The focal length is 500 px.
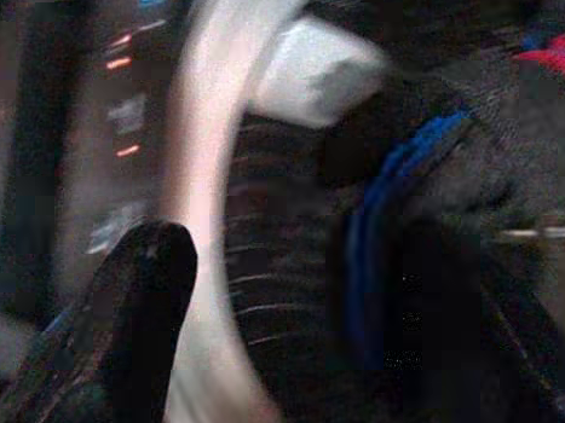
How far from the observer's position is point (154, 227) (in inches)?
3.46

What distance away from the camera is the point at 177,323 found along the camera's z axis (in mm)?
90

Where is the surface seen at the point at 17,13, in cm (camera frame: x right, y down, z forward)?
(-15.9, -11.9, 28.1)

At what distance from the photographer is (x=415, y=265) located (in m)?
0.09

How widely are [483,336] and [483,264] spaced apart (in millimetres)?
12

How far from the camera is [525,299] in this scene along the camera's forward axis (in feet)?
0.23

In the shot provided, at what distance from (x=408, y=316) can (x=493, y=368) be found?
2.8cm

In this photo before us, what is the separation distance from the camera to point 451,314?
0.255 feet

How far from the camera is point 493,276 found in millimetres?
74

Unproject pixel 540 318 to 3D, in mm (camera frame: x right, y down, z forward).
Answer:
(34, 14, 66)

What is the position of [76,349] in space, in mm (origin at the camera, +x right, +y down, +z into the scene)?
(-26, 17, 61)

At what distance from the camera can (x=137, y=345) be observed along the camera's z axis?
6.6 centimetres

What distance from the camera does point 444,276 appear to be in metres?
0.08

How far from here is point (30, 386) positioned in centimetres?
5.7
